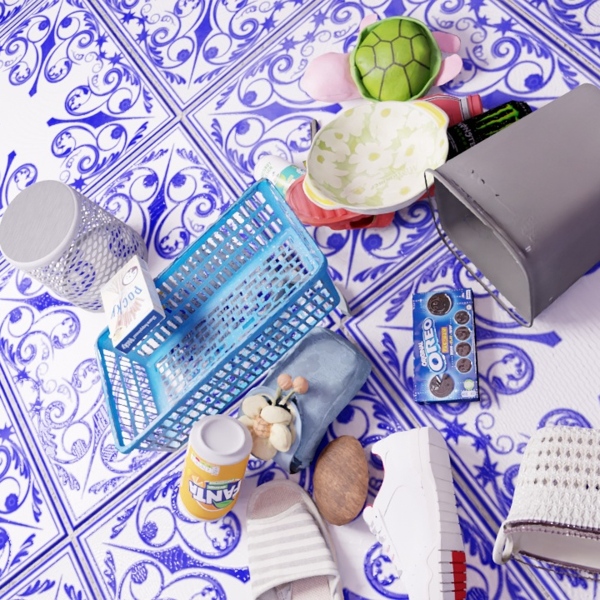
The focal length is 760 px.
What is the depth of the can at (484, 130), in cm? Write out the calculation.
Edge pixels: (447, 155), (531, 108)
Real size across the view ≈ 13.3 cm
Apparent size = sqrt((531 - 447)^2 + (155 - 108)^2) = 96 px
Distance from the camera = focal length * real size / apparent size = 760 * 13.3 / 96 = 105.3 cm
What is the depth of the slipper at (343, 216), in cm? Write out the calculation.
Edge pixels: (290, 185), (390, 224)
Real size across the view ≈ 15.4 cm
Apparent size = sqrt((390 - 290)^2 + (224 - 185)^2) = 107 px
Distance from the camera = focal length * real size / apparent size = 760 * 15.4 / 107 = 109.4 cm
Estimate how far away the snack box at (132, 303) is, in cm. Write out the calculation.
Edge pixels: (136, 255), (123, 351)
Real size across the view ≈ 13.9 cm
Apparent size = sqrt((136 - 123)^2 + (351 - 255)^2) = 97 px
Distance from the camera = focal length * real size / apparent size = 760 * 13.9 / 97 = 108.9 cm
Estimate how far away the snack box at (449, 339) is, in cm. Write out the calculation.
Edge pixels: (440, 288), (446, 401)
Real size across the view ≈ 14.8 cm
Apparent size = sqrt((446 - 440)^2 + (401 - 288)^2) = 113 px
Distance from the camera = focal length * real size / apparent size = 760 * 14.8 / 113 = 99.5 cm
